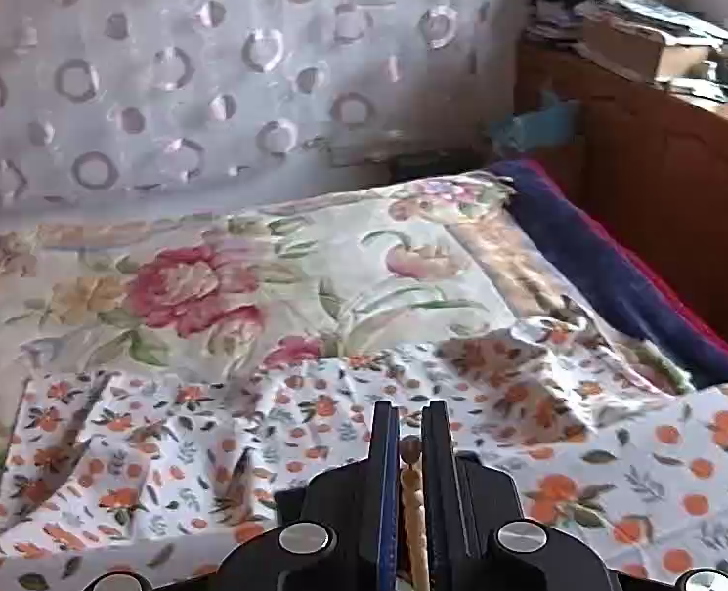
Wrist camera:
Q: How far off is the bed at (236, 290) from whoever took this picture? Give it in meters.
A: 1.110 meters
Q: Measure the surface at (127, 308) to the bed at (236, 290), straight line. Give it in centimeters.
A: 21.4 centimeters
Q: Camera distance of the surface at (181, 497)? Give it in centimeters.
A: 67.3 centimeters
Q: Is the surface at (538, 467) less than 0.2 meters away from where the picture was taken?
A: No
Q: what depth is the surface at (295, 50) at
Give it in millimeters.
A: 1920 millimeters
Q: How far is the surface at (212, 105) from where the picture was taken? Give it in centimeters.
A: 193.6 centimeters
